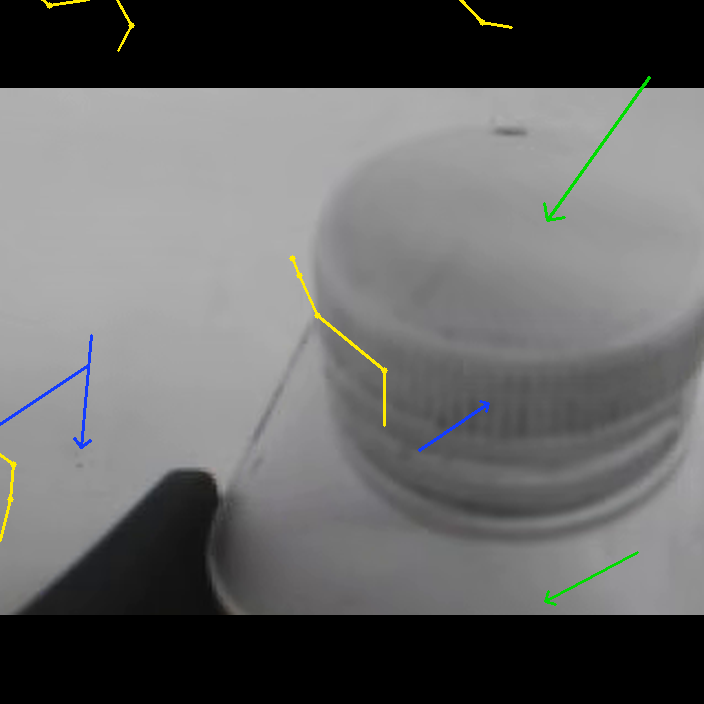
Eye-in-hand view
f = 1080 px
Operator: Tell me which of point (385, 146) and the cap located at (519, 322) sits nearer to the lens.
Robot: cap located at (519, 322)
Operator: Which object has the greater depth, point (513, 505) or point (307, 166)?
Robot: point (307, 166)
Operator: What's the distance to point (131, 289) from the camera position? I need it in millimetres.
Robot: 283
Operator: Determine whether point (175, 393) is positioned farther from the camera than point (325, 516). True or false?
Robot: true
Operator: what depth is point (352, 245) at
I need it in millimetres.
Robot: 101
